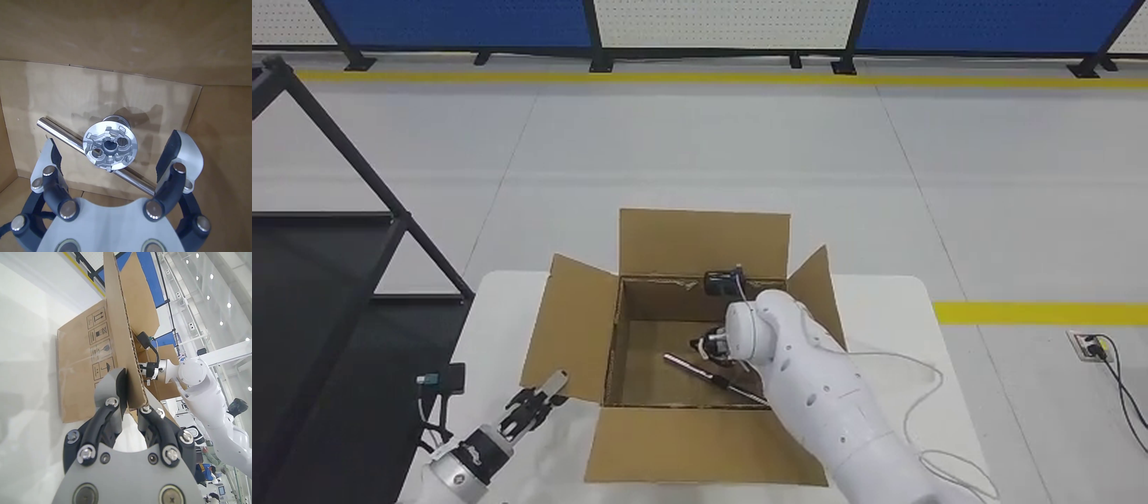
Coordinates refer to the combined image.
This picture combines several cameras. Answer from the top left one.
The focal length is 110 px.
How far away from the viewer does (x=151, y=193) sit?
0.196 metres

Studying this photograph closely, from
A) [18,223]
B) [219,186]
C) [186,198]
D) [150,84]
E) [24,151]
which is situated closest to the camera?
[18,223]

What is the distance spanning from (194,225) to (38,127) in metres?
0.227

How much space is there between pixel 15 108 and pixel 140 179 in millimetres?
240

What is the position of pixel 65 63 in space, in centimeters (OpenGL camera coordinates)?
(-7.7, 7.7, -13.7)

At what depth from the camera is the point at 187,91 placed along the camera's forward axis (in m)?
0.150

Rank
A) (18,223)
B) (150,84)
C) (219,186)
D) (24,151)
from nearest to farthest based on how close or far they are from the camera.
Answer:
(18,223), (219,186), (150,84), (24,151)

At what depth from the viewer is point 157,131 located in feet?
0.564

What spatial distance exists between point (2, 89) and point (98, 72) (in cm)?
16.2

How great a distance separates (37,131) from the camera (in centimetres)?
18.4

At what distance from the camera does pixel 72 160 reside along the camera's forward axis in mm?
200

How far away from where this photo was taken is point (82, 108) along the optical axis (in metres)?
0.166

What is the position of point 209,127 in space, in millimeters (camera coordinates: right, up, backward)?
(91, -3, -130)

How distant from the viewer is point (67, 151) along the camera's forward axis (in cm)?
19.3

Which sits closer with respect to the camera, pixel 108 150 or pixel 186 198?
pixel 186 198

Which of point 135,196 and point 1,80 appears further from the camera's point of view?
point 135,196

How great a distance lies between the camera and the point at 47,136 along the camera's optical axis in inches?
7.30

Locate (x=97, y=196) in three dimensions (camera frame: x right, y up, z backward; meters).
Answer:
(-0.056, -0.139, -0.216)

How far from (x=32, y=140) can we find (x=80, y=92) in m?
0.129

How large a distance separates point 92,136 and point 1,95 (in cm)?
18.6

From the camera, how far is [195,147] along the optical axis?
0.087 metres

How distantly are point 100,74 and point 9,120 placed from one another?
182mm

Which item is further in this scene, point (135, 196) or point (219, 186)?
point (135, 196)
